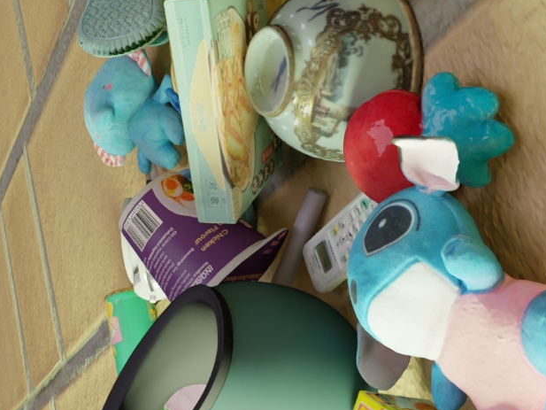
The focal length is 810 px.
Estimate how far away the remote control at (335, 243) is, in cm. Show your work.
Edge pixels: (361, 193), (319, 292)
Real size across the view: about 9.2 cm
Size in the image = sqrt((361 - 319)^2 + (292 - 193)^2) = 108 px
Distance = focal length * real size / size in the image = 810 * 9.2 / 108 = 69.0 cm
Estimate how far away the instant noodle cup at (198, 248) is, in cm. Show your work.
Edge pixels: (119, 234), (288, 234)
Real size across the view: about 16.2 cm
Size in the image = 288 - 119 = 169 px
Distance = focal length * real size / size in the image = 810 * 16.2 / 169 = 77.6 cm
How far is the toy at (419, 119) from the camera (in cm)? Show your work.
Edge pixels: (343, 138), (515, 138)
Real size across the view: about 12.5 cm
Size in the image = 515 - 343 = 172 px
Distance = focal length * real size / size in the image = 810 * 12.5 / 172 = 58.9 cm
